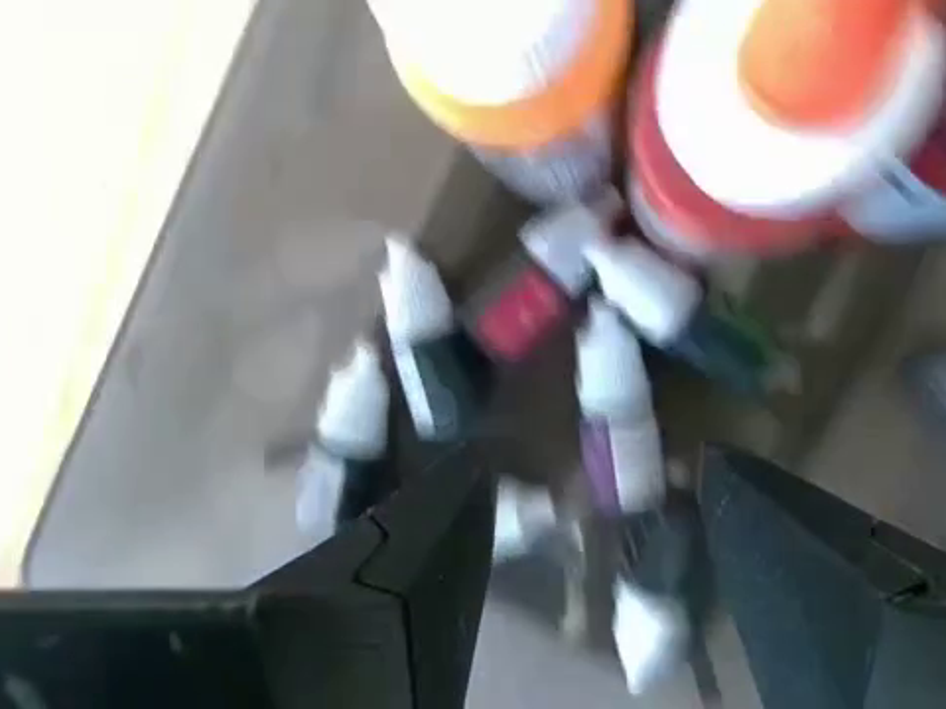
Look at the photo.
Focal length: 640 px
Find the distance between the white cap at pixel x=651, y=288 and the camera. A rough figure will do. The camera is 14 centimetres from the white cap at pixel x=651, y=288.
